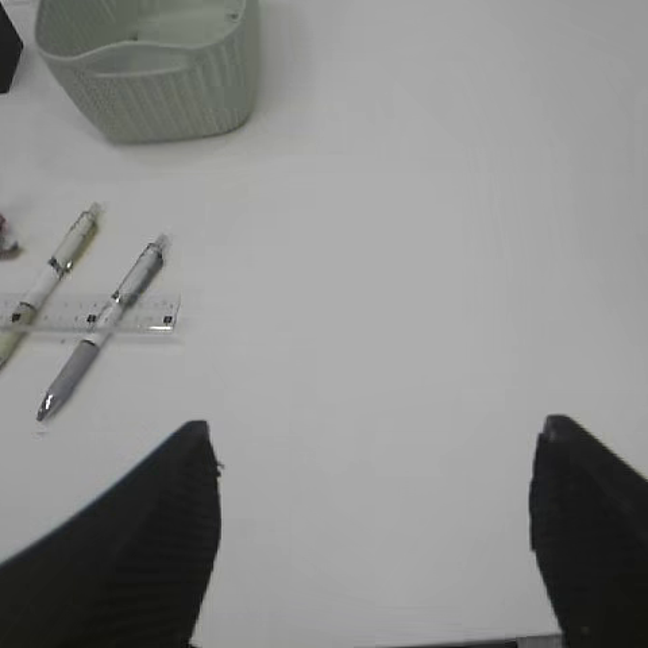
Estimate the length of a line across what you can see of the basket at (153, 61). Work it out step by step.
True span ~ 14.4 cm
Edges: (51, 72), (258, 72)
Apparent span = 258 - 51 = 207 px
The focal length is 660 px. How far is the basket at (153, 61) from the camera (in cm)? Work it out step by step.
Depth = focal length * true span / apparent span = 660 * 14.4 / 207 = 45.9 cm
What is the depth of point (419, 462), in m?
0.381
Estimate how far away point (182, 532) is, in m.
0.099
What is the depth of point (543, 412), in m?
0.394
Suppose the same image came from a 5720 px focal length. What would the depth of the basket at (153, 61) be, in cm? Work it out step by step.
Depth = focal length * true span / apparent span = 5720 * 14.4 / 207 = 397.9 cm
